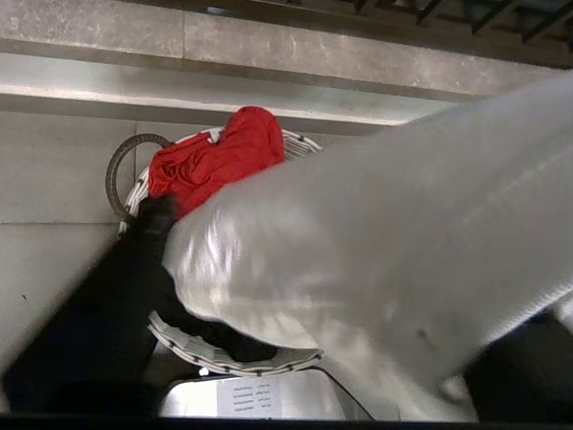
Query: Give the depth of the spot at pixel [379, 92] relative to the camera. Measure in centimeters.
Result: 83.6 cm
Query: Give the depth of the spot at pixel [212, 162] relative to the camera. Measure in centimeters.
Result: 53.6 cm
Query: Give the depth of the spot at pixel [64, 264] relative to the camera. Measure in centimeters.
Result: 76.8 cm
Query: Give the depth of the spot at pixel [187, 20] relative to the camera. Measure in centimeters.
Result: 67.8 cm
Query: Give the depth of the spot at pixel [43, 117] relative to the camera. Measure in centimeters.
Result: 81.5 cm
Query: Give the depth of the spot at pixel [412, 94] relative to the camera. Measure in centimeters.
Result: 85.4 cm
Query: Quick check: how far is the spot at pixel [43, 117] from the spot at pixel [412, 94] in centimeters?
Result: 80.5 cm
